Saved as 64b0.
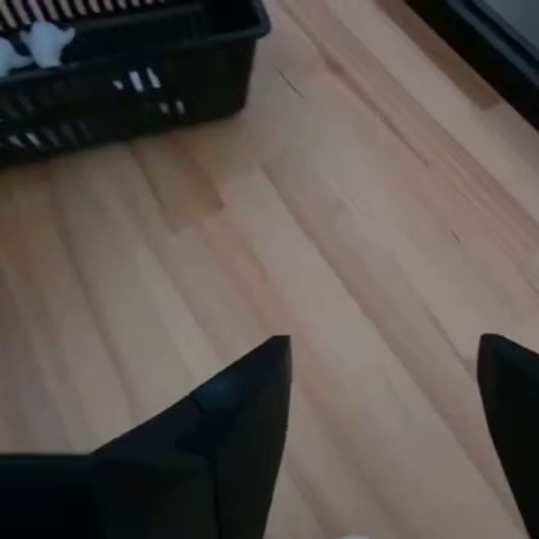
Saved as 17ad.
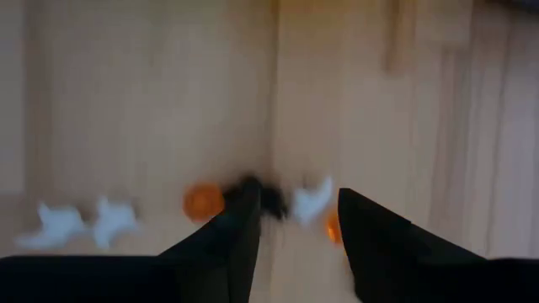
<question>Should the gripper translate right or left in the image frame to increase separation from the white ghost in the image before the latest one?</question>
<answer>right</answer>
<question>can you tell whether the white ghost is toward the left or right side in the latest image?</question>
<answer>left</answer>
